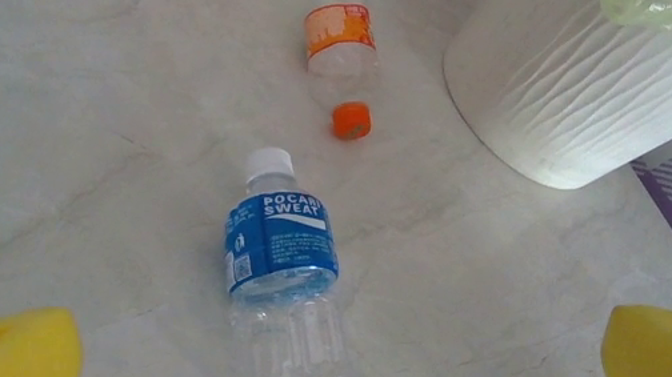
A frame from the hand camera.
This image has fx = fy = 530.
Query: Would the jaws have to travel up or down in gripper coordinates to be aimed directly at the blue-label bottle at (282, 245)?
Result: down
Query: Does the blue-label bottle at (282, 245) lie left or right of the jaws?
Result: left
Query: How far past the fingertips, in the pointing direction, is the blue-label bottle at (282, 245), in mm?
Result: roughly 158 millimeters
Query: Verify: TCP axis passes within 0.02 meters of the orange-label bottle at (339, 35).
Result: no
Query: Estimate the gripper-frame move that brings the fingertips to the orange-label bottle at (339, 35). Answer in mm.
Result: right 2 millimeters; down 42 millimeters; forward 358 millimeters
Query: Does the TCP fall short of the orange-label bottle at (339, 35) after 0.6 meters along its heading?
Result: no
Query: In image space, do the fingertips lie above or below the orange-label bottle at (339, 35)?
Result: below
